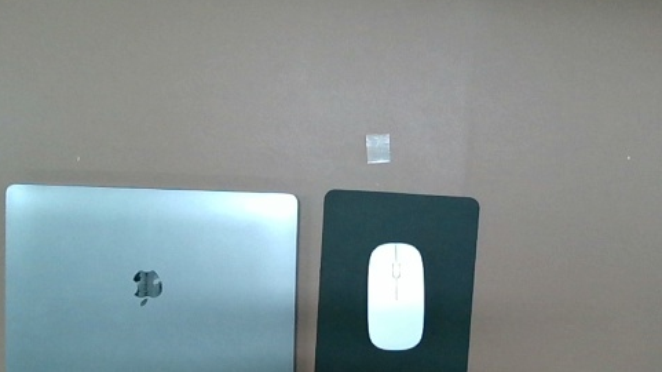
Determine whether the mouse is narrower than 0.08 m. Format: JSON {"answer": true}
Next: overall length of the mouse. Give it in meters. Format: JSON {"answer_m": 0.113}
Work out how far the small tape square is from the camera's viewpoint. Give it in meters. Format: JSON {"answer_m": 0.552}
